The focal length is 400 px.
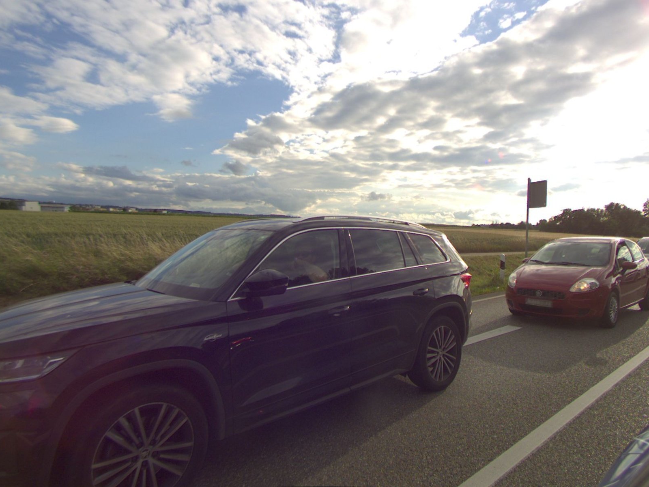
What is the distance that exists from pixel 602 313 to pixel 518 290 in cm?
124

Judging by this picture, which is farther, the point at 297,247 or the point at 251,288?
the point at 251,288

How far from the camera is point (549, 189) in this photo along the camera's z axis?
15.4 meters

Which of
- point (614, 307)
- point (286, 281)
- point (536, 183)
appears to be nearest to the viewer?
point (286, 281)

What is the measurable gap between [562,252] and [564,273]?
7.80 ft

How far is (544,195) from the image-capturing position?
15.7m

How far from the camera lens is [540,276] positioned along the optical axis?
6.91 metres

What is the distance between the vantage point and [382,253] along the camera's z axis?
4082 millimetres

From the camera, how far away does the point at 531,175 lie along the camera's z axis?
16.0 meters

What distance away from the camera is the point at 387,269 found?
132 inches

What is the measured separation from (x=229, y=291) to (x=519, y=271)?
554 cm

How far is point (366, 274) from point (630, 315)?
22.7 ft

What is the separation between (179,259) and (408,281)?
208 centimetres

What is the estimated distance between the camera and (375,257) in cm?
397

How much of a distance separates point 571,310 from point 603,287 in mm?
586

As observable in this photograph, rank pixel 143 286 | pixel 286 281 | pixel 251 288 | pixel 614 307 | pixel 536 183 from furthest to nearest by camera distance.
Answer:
pixel 536 183 > pixel 614 307 > pixel 251 288 > pixel 286 281 > pixel 143 286

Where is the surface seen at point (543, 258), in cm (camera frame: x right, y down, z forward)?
(436, 29, 804)

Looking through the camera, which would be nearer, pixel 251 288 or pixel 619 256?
pixel 251 288

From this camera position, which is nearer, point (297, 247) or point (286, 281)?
point (297, 247)

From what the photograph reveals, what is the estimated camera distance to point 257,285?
395 centimetres

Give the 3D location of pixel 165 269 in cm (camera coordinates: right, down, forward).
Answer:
(-142, 22, 358)

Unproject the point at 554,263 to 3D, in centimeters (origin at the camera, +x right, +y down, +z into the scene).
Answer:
(412, 36, 724)

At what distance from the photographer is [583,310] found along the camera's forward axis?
6.44 m
